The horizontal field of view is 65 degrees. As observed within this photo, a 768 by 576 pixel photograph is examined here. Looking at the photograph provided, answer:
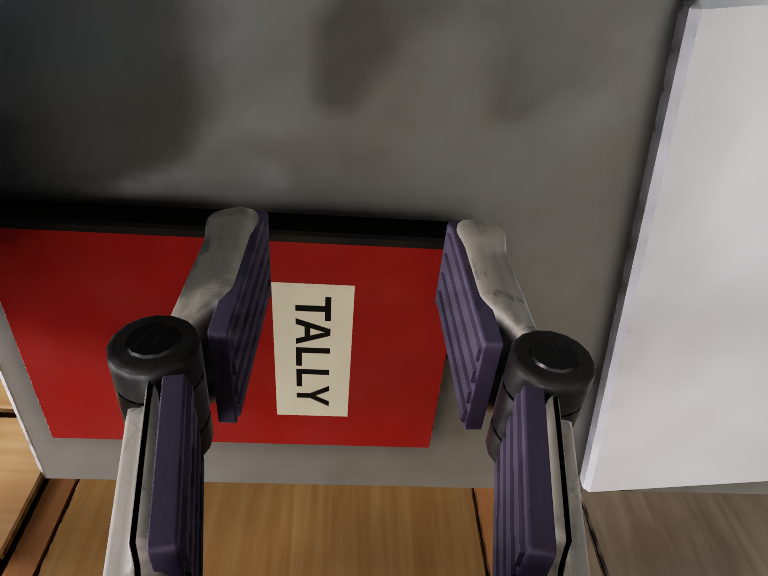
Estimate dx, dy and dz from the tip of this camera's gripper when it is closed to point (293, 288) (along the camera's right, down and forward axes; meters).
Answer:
(-0.026, 0.000, 0.080)

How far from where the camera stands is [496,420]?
11.2 cm

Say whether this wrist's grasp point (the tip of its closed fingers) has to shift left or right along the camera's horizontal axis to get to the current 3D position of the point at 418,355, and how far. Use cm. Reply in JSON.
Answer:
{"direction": "right", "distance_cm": 2.0}

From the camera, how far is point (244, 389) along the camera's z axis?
0.393 ft

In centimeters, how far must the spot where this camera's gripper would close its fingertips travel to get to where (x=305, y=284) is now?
8.2

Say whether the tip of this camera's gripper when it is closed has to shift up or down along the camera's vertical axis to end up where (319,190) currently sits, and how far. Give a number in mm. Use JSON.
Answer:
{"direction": "up", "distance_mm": 35}

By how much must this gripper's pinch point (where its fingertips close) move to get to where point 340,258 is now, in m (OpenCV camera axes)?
(-0.009, -0.011, 0.073)

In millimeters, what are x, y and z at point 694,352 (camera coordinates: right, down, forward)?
(127, 26, 245)

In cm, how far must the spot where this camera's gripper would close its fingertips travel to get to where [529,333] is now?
4.4

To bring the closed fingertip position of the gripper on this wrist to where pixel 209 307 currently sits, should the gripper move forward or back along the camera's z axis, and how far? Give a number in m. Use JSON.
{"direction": "back", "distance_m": 0.027}

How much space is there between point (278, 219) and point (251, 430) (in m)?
0.103

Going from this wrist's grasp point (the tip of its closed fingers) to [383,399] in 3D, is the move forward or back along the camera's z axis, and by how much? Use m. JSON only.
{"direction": "forward", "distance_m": 0.116}

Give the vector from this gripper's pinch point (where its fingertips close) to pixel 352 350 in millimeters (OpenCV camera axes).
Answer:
(-6, 24, 99)

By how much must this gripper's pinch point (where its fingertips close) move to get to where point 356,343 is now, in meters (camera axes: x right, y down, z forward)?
(-0.004, 0.021, 0.097)

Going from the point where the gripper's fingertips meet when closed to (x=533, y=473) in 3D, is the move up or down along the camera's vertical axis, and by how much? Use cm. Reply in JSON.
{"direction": "down", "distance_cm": 2.6}

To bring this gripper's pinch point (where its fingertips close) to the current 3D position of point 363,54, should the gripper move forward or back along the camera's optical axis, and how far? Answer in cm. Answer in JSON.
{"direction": "forward", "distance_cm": 4.5}

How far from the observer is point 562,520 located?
79mm

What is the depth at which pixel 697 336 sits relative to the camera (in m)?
0.240

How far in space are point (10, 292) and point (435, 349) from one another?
0.157m
